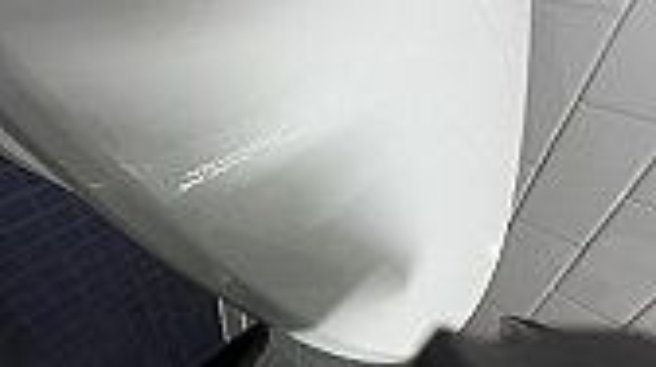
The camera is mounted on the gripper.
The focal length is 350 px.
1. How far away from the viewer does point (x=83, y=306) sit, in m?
I'd say 0.722 meters.
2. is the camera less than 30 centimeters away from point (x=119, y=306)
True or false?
False.
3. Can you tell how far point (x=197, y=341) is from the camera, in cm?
It's 110.1 centimeters away.
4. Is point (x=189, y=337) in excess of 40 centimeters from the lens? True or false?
True.
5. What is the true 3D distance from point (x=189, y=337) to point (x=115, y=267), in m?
Somewhere around 0.424 meters.
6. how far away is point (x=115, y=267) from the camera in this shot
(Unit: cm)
Maybe 75.0 centimeters.
